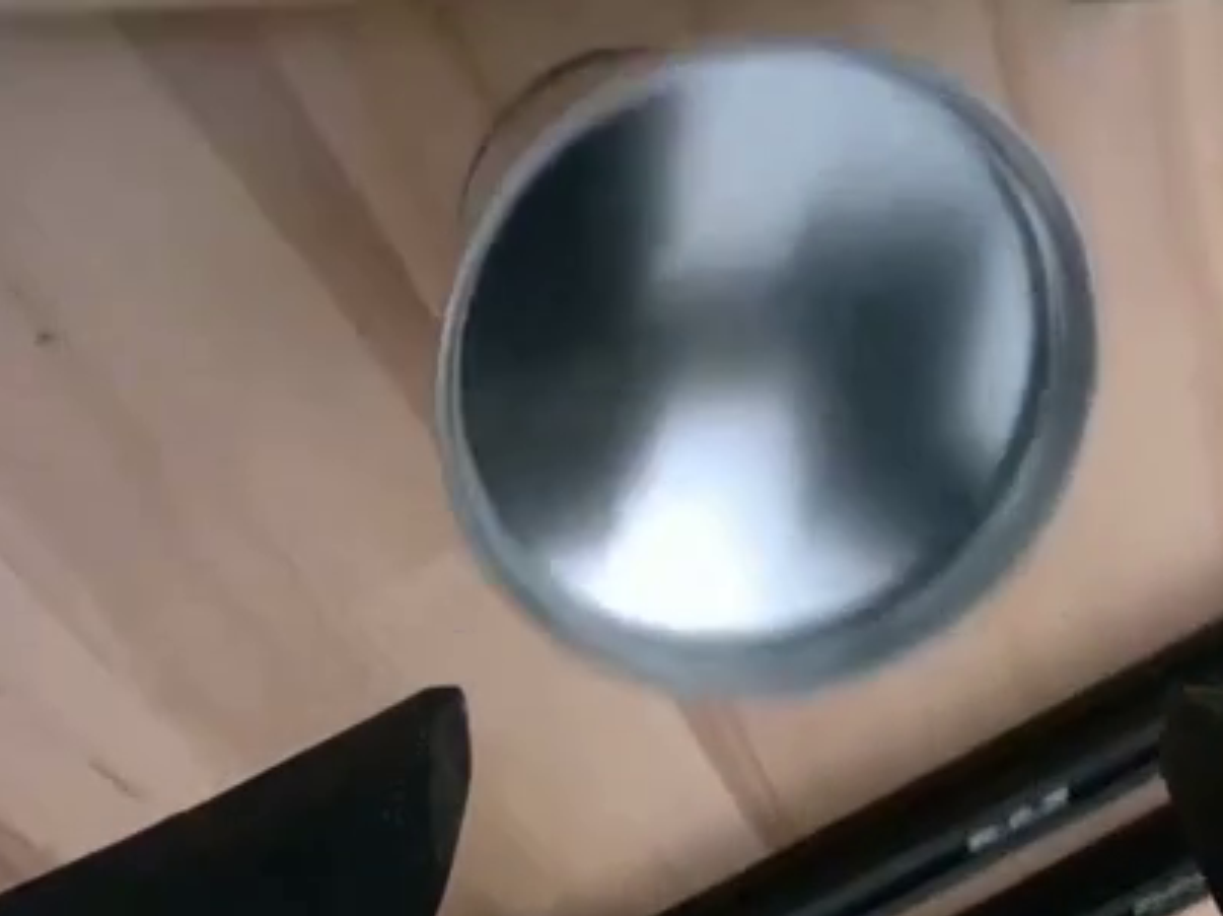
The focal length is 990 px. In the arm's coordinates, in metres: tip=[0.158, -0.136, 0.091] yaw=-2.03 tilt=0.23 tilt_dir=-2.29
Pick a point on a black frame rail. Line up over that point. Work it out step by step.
Black frame rail: at (1142, 823)
Spot straight below the gripper: (809, 678)
Error right in the picture ≈ 0.128 m
Error up in the picture ≈ -0.119 m
Picture right, in the arm's axes = (cos(yaw), sin(yaw)) = (cos(-2.03), sin(-2.03)) = (-0.443, -0.896)
Picture up, in the arm's axes = (-sin(yaw), cos(yaw)) = (0.896, -0.443)
Move = error right × picture right + error up × picture up = 0.128 × (-0.443, -0.896) + (-0.119) × (0.896, -0.443) = (-0.163, -0.062) m
Target = tip + move = (0.158, -0.136) + (-0.163, -0.062) = (-0.005, -0.198) m
Length of the move = √((-0.163)² + (-0.062)²) = 0.174 m
Lined up before the move (within 0.02 m)? 0.174 ≥ 0.02, so no
